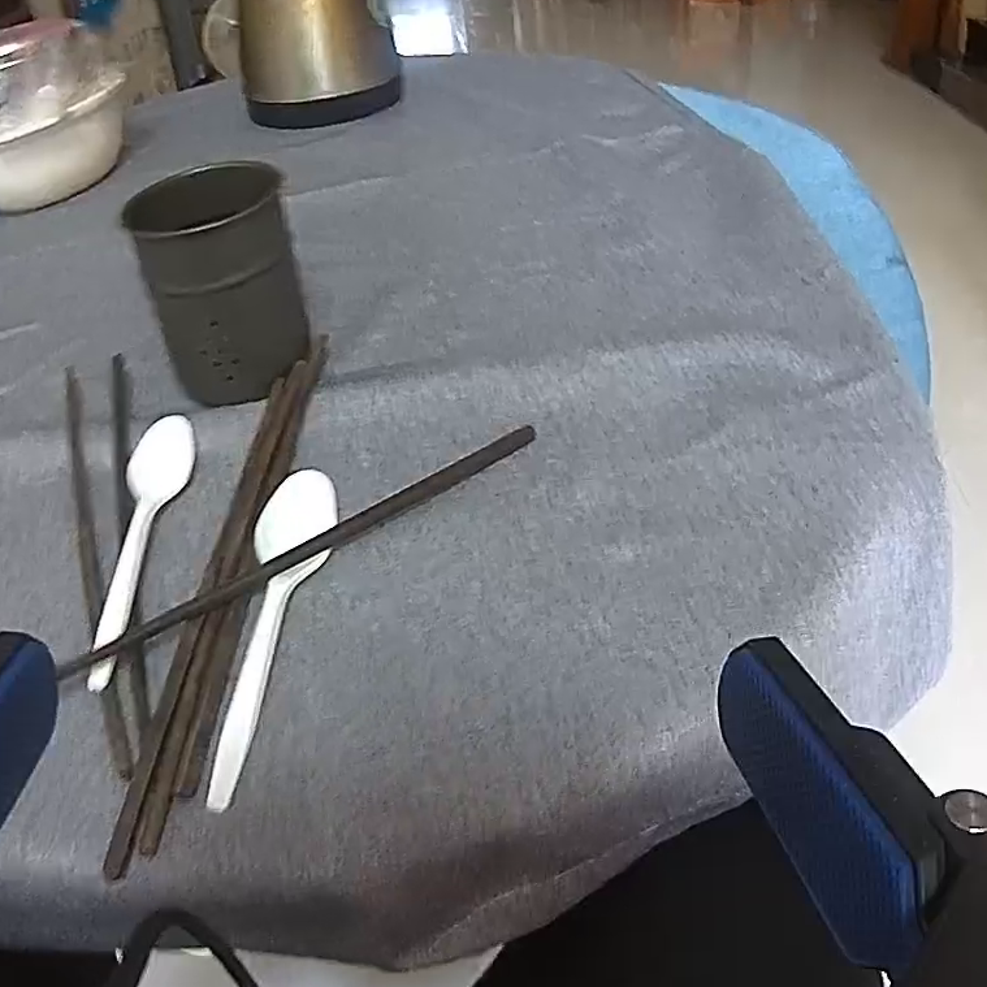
- How wide must the gripper open to fit around the grey utensil cup? A rough figure will do.
- Somewhere near 7 centimetres.
- Depth-wise, which is further back, the kettle at pixel <314, 20> or the dark chopstick at pixel <118, 372>?
- The kettle lies farther out.
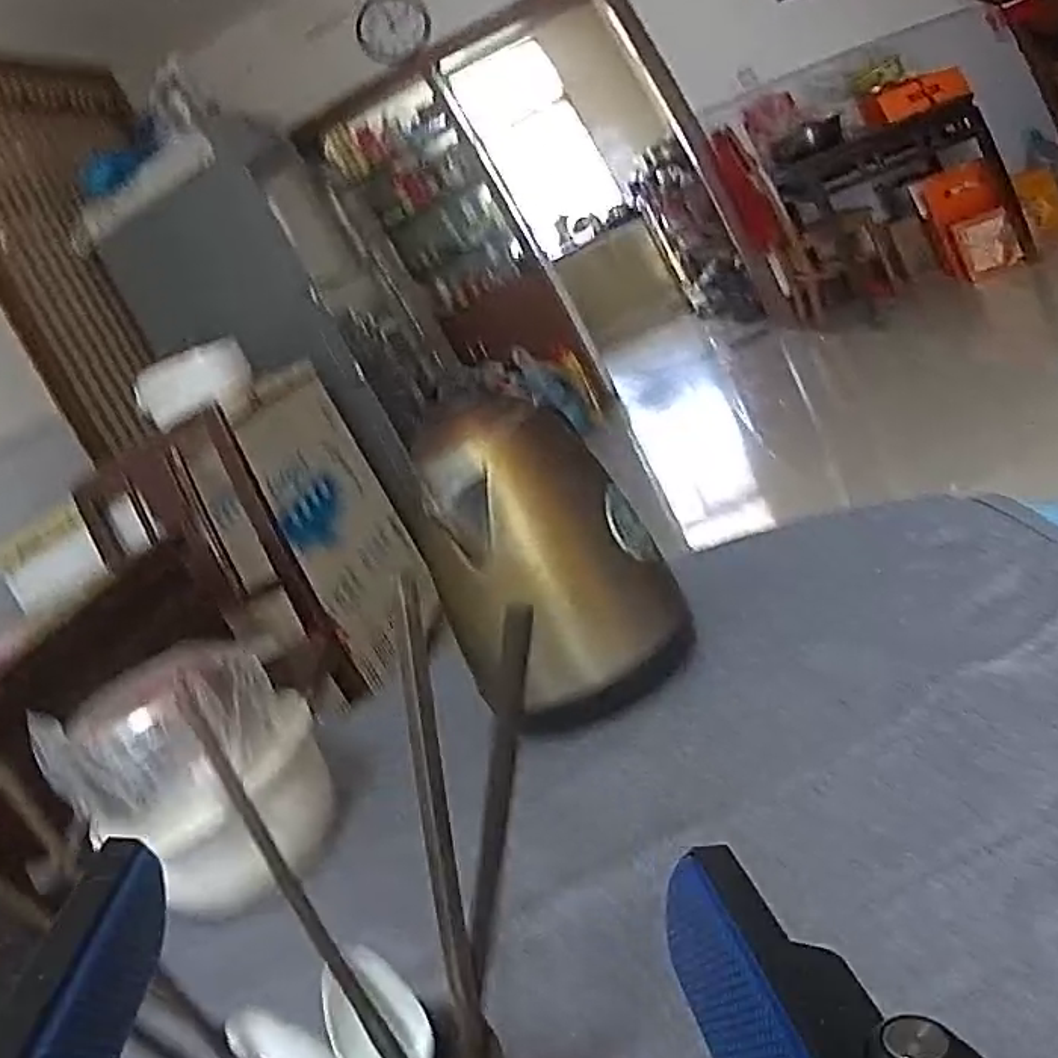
- How wide must the gripper open to fit around the kettle at pixel <526, 519>? A rough figure will do.
- Somewhere near 14 centimetres.
